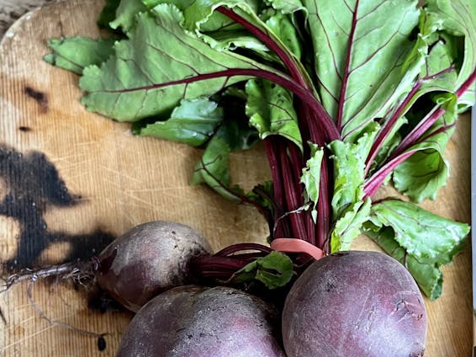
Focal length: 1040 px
Depth estimate for the round beet @ column 353, row 322, please. Measure in millimetres.
About 524 millimetres from the camera.
Quick one: depth of the green leaf @ column 360, row 29? Measure in millimetres.
Its depth is about 627 millimetres.
Is distance camera to the beetroot @ column 134, row 263 smaller than 1400 millimetres?
yes
How far does the spot at pixel column 23, row 334 lie from the point of view of this shot? Measure in millimetres.
Around 601 millimetres.
Distance of the spot at pixel column 141, row 333 from camera < 1000 millimetres?
yes
